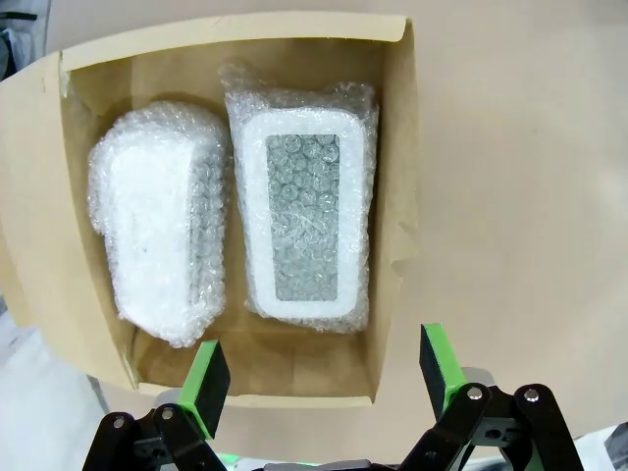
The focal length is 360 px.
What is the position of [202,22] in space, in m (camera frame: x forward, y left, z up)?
(0.131, 0.051, 0.097)

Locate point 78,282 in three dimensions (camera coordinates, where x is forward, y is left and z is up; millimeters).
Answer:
(194, 155, -26)

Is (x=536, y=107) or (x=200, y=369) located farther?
(x=536, y=107)

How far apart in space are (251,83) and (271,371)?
20.6 cm

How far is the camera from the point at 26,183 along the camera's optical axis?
17.1 centimetres

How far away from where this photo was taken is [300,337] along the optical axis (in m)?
0.30

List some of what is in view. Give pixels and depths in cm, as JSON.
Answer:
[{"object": "cardboard box", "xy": [392, 196], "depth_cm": 19.7}]

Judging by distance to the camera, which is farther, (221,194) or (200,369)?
(221,194)

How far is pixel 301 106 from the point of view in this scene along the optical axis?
0.598 ft

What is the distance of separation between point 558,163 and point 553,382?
0.932 ft

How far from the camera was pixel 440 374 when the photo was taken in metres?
0.11

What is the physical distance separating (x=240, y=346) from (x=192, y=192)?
0.504 feet

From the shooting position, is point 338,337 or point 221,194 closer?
point 221,194

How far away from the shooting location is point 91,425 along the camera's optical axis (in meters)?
1.42

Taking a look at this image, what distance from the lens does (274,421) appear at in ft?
1.22

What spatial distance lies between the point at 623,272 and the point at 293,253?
0.36 metres

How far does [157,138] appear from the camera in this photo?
0.17 metres

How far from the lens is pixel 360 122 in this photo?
0.18 metres
